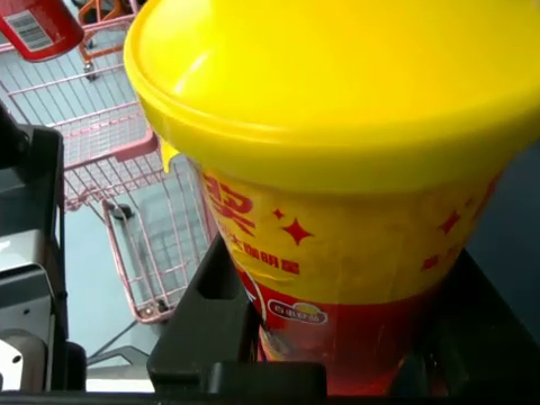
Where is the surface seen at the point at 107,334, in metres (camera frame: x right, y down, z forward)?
(-0.556, 0.457, 1.329)

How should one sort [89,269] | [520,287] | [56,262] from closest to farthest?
[520,287] → [56,262] → [89,269]

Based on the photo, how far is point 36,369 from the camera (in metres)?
0.385

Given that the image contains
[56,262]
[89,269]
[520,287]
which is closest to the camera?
[520,287]

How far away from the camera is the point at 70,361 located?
0.438 m

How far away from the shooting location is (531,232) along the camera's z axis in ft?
0.850

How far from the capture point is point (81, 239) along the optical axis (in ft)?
5.208

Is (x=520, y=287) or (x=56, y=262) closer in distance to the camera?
(x=520, y=287)

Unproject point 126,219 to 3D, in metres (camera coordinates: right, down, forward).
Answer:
(-0.562, 0.070, 1.521)

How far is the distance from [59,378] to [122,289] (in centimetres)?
106.1

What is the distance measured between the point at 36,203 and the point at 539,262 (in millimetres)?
562

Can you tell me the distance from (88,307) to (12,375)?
1123 mm

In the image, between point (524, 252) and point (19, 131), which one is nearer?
point (524, 252)

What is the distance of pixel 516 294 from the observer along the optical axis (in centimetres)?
23.8

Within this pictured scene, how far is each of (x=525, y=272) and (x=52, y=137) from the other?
632 millimetres

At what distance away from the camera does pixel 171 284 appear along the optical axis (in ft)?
4.422

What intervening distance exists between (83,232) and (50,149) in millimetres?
1134

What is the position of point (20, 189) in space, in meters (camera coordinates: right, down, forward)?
(-0.335, -0.018, 0.530)

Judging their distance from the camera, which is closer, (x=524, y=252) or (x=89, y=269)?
(x=524, y=252)

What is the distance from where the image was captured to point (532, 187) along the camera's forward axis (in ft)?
0.930

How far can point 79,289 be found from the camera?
1.448m

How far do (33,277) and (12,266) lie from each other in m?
0.025

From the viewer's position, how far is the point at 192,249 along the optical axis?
1348mm
